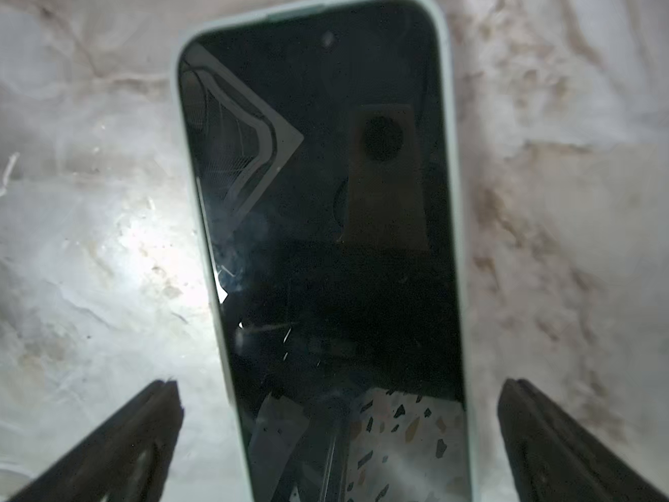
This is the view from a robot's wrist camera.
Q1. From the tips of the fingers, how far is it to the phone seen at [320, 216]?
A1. 1.9 in.

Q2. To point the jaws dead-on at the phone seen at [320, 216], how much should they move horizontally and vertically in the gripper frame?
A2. Left 0.3 in, then up 1.6 in.

